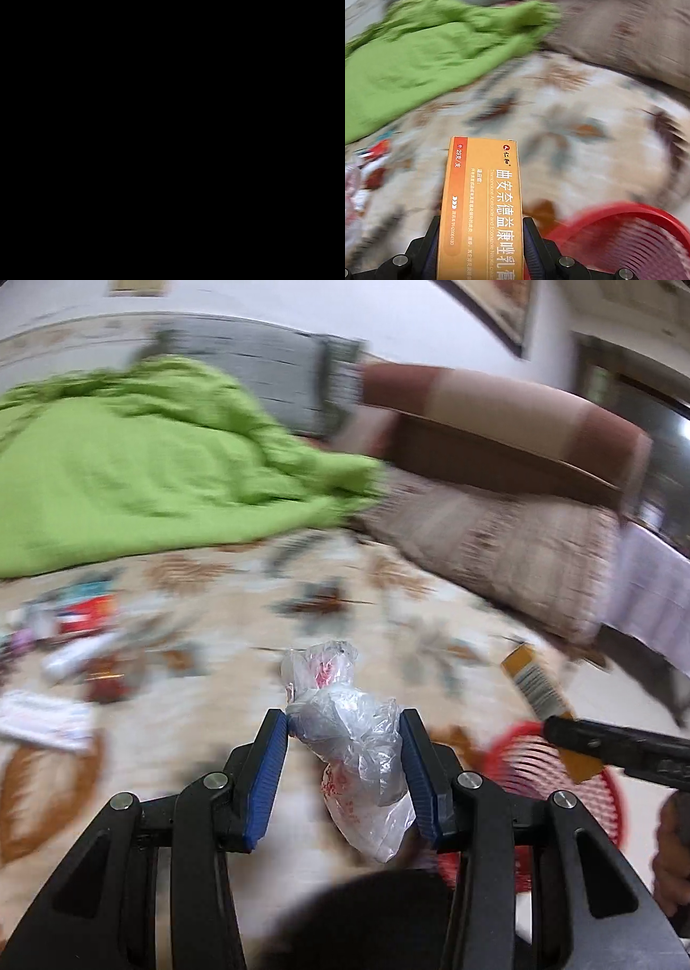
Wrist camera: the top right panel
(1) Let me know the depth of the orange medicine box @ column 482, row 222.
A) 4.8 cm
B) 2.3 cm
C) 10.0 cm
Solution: C) 10.0 cm
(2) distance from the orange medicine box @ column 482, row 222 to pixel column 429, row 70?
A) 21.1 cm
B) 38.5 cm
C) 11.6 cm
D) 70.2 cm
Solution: D) 70.2 cm
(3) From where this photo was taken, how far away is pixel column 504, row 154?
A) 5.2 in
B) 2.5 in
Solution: A) 5.2 in
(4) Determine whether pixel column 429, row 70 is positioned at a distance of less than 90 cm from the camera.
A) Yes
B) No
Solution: A) Yes
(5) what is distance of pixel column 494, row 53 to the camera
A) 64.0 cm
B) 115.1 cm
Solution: A) 64.0 cm
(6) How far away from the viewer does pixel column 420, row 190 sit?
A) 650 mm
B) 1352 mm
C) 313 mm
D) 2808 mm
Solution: C) 313 mm
